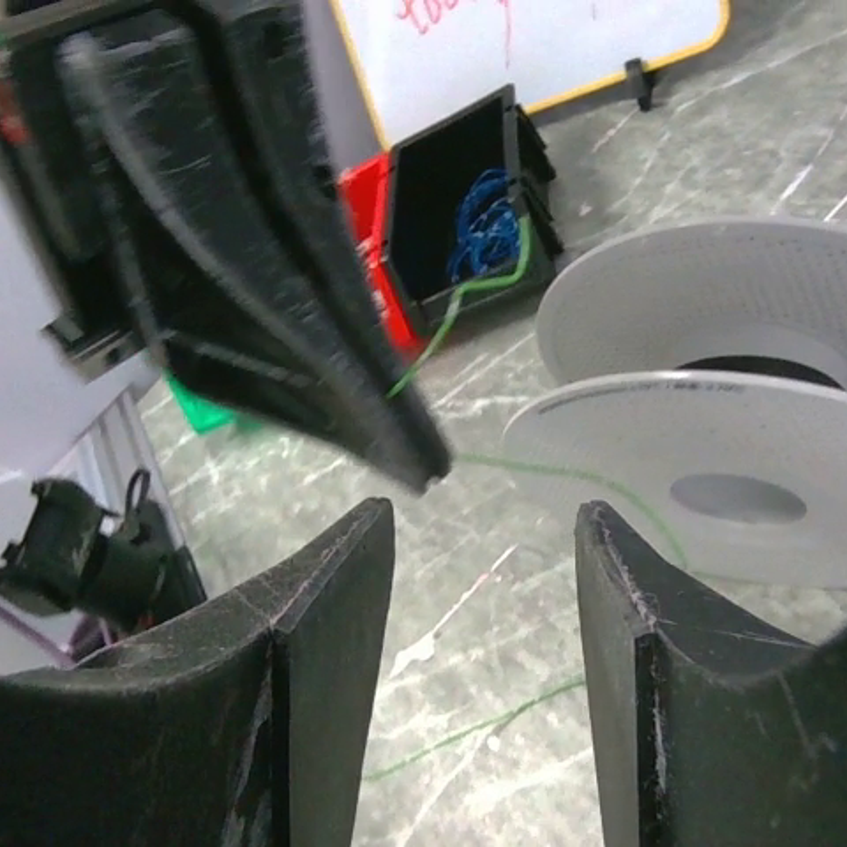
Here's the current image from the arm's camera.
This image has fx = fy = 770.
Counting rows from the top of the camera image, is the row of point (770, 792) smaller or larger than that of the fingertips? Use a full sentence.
The row number is larger for point (770, 792).
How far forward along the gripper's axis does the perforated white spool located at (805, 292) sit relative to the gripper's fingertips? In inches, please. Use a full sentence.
Moving straight along its axis, the tool tip reaches the level of the perforated white spool located at (805, 292) after 5.3 inches.
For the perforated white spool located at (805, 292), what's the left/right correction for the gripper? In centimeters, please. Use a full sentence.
Measured sideways from the fingers, the position of the perforated white spool located at (805, 292) is 11.2 centimeters to the right.
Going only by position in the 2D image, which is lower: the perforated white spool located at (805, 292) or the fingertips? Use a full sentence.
In the 2D image, the fingertips appear lower than the perforated white spool located at (805, 292).
